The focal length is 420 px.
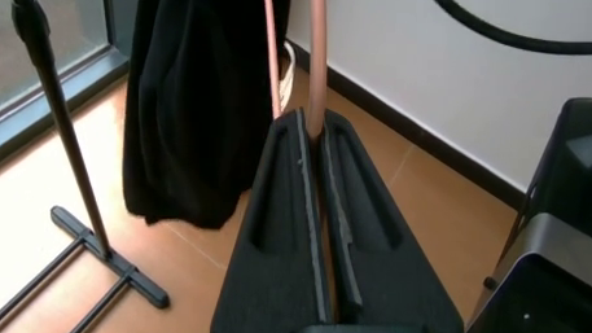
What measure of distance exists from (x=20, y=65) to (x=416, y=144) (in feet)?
4.491

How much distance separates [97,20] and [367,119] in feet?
3.404

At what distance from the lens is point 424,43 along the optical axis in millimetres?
1376

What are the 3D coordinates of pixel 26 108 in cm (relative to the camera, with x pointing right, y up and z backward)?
(-82.8, 17.9, -123.3)

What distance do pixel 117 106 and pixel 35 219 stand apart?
0.458m

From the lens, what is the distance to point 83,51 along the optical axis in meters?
1.331

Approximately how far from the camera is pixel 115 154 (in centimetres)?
130.7

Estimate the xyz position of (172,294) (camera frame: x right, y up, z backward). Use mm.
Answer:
(-332, -342, -1128)

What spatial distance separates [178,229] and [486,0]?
1105mm

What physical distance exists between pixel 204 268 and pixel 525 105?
1.091 m

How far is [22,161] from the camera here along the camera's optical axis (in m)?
1.214

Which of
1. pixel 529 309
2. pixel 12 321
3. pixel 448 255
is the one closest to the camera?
pixel 529 309

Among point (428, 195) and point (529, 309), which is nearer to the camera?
point (529, 309)

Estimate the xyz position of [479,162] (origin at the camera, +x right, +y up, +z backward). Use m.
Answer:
(0.661, 0.017, -1.538)

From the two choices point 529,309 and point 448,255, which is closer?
point 529,309

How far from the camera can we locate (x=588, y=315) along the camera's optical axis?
34.9 centimetres

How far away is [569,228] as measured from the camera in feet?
1.239

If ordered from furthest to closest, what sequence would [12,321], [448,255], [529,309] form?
[448,255]
[12,321]
[529,309]

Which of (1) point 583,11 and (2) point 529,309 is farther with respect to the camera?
(1) point 583,11

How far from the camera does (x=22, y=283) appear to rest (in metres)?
1.039

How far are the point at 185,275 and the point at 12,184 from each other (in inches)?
22.37

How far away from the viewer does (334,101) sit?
5.469 feet

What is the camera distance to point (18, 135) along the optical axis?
3.904 ft
